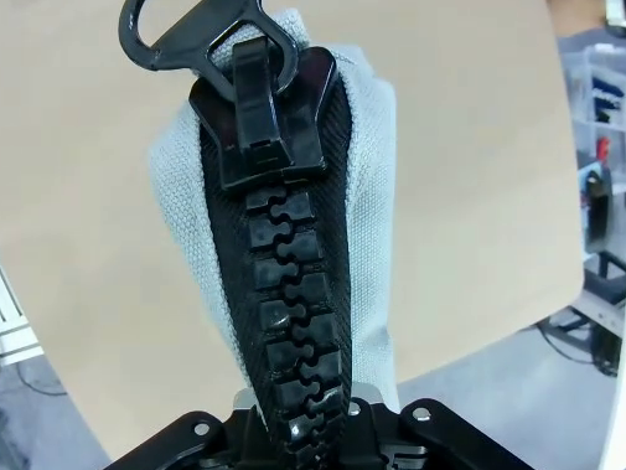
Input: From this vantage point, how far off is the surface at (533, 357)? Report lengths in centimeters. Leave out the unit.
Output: 166.0
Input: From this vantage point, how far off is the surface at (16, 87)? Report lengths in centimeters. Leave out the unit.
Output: 31.4
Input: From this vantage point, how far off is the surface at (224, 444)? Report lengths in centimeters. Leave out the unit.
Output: 9.8
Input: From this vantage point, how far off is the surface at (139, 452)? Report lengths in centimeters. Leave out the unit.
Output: 8.8
